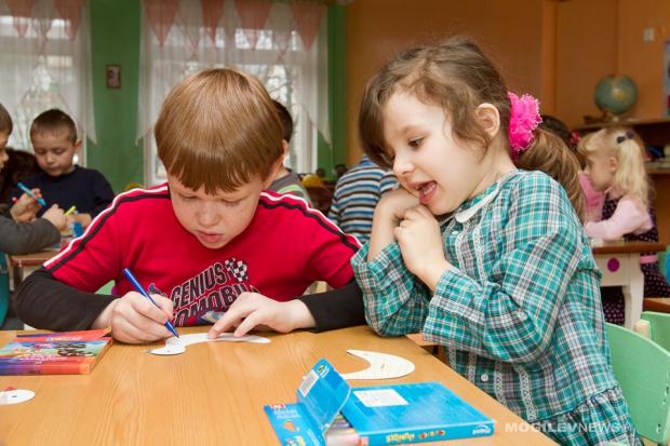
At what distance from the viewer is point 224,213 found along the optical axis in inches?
44.3

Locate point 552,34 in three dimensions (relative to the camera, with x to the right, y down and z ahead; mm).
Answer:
(2213, -1922, 6988)

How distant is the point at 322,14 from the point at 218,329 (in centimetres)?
690

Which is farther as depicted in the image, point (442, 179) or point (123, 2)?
point (123, 2)

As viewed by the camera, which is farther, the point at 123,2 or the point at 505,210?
the point at 123,2

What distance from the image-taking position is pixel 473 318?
94 centimetres

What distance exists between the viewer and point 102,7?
6926 millimetres

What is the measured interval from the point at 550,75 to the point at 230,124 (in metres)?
6.52

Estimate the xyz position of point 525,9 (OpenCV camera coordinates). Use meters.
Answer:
(1.90, -2.14, 6.86)

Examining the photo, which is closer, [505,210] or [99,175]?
[505,210]

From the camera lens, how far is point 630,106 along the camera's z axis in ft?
20.2

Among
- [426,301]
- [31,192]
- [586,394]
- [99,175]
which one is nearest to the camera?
[586,394]

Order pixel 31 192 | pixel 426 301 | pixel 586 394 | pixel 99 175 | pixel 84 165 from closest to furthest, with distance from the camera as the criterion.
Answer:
pixel 586 394
pixel 426 301
pixel 31 192
pixel 99 175
pixel 84 165

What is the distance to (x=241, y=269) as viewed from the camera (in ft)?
4.18

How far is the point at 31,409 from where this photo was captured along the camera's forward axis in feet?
2.40

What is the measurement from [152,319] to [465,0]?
703 centimetres

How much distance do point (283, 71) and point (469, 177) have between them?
6.49 metres

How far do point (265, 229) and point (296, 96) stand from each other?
636 centimetres

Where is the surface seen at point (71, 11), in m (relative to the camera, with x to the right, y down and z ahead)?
(-2.56, -2.06, 6.68)

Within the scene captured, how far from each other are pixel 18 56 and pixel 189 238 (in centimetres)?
616

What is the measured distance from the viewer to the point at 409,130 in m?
1.06

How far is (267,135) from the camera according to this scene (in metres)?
1.12

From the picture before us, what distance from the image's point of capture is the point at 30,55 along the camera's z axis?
658 centimetres
